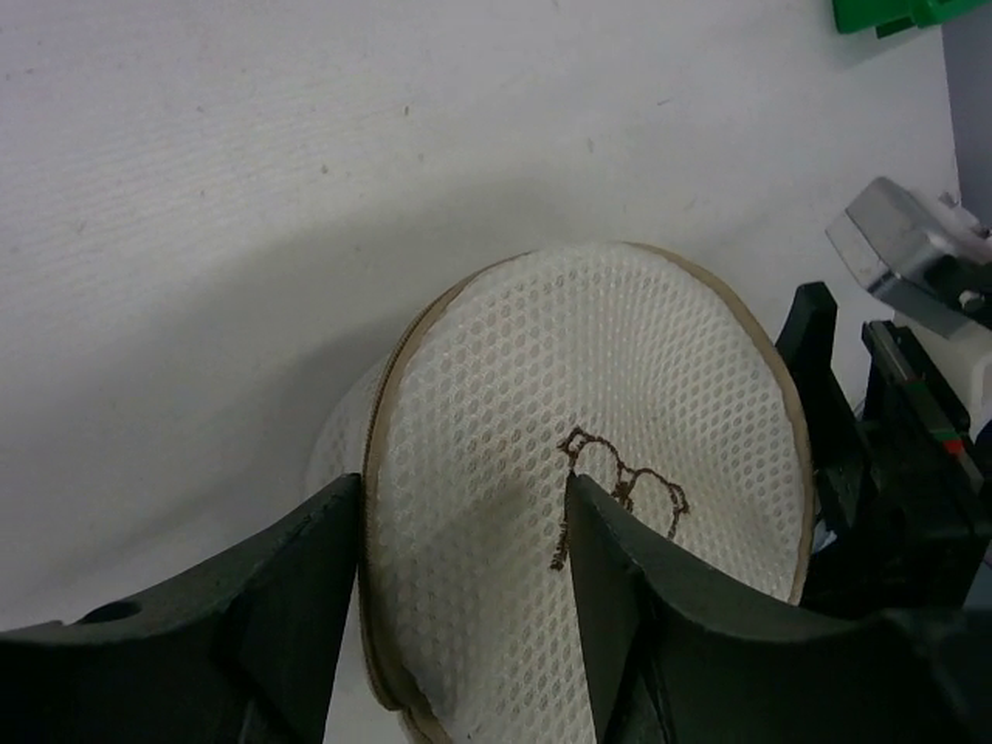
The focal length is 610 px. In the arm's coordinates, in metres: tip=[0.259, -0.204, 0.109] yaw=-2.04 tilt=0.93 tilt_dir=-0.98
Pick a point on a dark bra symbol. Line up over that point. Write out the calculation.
Dark bra symbol: pixel (580, 437)
Where the gripper would land: (472, 476)
Gap right in the image ≈ 0.033 m
Gap up in the image ≈ 0.006 m
Image right, in the arm's axes = (cos(yaw), sin(yaw)) = (cos(-2.04), sin(-2.04)) = (-0.452, -0.892)
Image up, in the arm's axes = (-sin(yaw), cos(yaw)) = (0.892, -0.452)
Move = gap right × image right + gap up × image up = 0.033 × (-0.452, -0.892) + 0.006 × (0.892, -0.452) = (-0.010, -0.032) m
Target = tip + move = (0.259, -0.204) + (-0.010, -0.032) = (0.249, -0.236) m
Distance to move = √((-0.010)² + (-0.032)²) = 0.034 m
Lined up before the move (within 0.02 m)? 0.034 ≥ 0.02, so no
